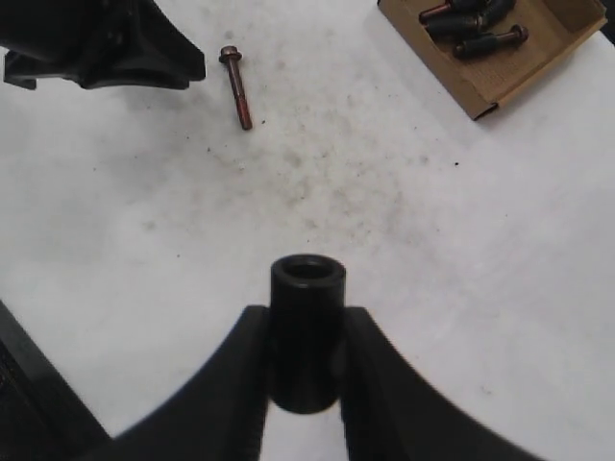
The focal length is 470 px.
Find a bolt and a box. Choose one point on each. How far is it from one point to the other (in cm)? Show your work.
Bolt: at (232, 57), depth ~ 42.0 cm
Box: at (483, 84), depth ~ 46.0 cm
Offset across the image ~ 23.8 cm
Depth offset = 46.0 - 42.0 = 4.0 cm
Distance = sqrt(offset across the image**2 + depth offset**2) = sqrt(23.8**2 + 4.0**2) = 24.1 cm
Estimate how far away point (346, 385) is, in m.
0.105
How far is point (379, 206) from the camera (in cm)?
42.7
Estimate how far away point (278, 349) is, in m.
0.110
